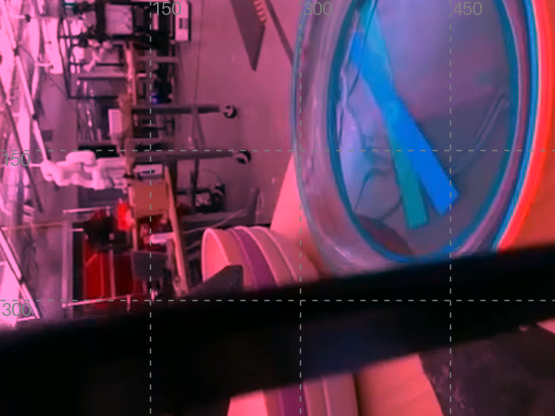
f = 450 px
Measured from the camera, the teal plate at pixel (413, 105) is eighteen centimetres away.
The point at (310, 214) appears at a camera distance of twenty-six centimetres.
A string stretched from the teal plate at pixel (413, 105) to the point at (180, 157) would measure three hundred thirty-three centimetres.
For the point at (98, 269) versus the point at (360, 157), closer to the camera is the point at (360, 157).
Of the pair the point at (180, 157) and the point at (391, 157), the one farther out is the point at (180, 157).
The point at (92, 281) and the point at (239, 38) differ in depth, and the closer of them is the point at (239, 38).
